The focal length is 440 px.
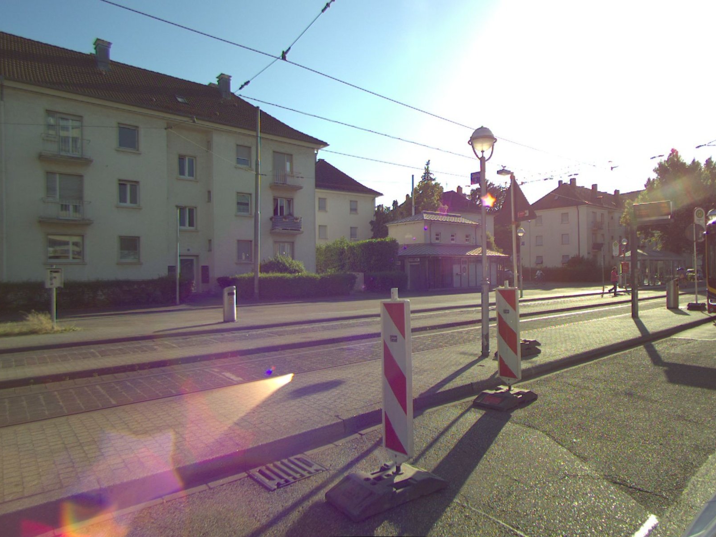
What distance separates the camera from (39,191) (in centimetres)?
2186

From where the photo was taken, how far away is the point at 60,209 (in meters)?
22.6

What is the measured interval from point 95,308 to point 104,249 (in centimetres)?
501

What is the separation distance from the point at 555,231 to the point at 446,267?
3513 cm

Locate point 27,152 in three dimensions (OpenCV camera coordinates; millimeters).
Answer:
(-15507, -5224, 21594)

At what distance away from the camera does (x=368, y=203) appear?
51653mm

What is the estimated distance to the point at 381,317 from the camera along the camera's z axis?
586 inches

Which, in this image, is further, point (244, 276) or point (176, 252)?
point (176, 252)

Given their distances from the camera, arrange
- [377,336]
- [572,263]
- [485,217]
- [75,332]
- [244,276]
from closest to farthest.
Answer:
[485,217] → [377,336] → [75,332] → [244,276] → [572,263]

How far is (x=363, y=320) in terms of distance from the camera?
14.2 metres

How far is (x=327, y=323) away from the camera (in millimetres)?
13455

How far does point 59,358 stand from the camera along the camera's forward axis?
28.8 feet

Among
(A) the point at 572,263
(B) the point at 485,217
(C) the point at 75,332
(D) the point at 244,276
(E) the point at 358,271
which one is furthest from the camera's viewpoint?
(A) the point at 572,263

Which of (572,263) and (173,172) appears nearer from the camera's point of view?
(173,172)

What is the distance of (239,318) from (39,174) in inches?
576

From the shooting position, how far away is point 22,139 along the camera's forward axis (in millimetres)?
21495

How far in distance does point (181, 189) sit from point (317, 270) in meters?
9.84

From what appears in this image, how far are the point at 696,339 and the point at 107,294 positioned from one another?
21023mm

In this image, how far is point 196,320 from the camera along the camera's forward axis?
14.6m

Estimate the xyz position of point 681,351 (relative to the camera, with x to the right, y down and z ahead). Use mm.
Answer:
(5808, 1440, 7705)

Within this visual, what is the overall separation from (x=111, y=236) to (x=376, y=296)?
1463 cm

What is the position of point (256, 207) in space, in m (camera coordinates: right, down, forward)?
(-6.45, -3.75, 28.72)

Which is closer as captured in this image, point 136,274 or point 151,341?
point 151,341
